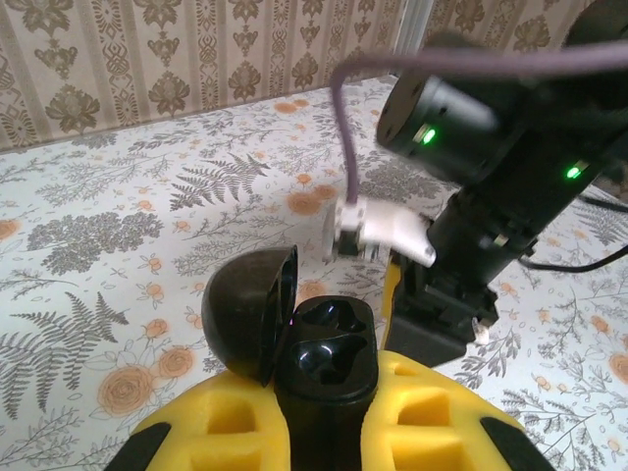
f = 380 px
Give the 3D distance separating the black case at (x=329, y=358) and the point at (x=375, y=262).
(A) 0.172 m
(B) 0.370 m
(B) 0.370 m

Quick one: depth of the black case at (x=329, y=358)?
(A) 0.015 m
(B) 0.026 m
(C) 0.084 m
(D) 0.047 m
(C) 0.084 m

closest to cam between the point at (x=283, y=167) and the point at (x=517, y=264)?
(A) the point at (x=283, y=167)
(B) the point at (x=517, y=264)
(B) the point at (x=517, y=264)

